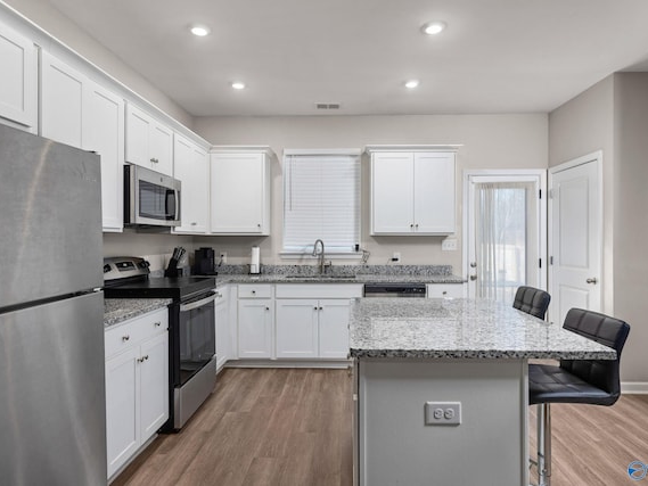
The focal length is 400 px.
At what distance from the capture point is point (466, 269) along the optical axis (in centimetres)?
441

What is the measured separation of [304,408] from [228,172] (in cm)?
246

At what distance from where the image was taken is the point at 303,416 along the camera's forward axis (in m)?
2.88

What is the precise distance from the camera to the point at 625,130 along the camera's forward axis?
325 centimetres

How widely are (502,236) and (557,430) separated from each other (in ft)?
7.37

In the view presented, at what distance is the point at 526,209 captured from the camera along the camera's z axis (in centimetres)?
435

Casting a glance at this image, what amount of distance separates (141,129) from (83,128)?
0.66m

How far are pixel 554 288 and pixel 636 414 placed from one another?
149 centimetres

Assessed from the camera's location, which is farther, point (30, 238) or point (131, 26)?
point (131, 26)

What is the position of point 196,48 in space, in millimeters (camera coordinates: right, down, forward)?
(-923, -1412, 2896)

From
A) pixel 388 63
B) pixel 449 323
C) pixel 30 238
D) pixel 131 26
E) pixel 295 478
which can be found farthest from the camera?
pixel 388 63

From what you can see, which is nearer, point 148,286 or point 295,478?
point 295,478

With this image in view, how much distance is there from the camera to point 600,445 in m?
2.43

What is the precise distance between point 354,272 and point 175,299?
2.19 metres

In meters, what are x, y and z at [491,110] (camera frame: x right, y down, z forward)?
(1.82, -1.43, 4.26)

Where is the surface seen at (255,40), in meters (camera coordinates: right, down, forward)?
(-0.48, -1.42, 2.78)

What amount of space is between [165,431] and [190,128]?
3.16 meters

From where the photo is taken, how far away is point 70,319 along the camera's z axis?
4.94ft

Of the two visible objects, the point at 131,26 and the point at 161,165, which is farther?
the point at 161,165

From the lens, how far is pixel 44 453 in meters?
1.42

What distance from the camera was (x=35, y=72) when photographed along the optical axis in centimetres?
185

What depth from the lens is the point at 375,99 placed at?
3.93 meters

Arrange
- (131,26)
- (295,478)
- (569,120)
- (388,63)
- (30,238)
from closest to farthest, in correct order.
(30,238) < (295,478) < (131,26) < (388,63) < (569,120)
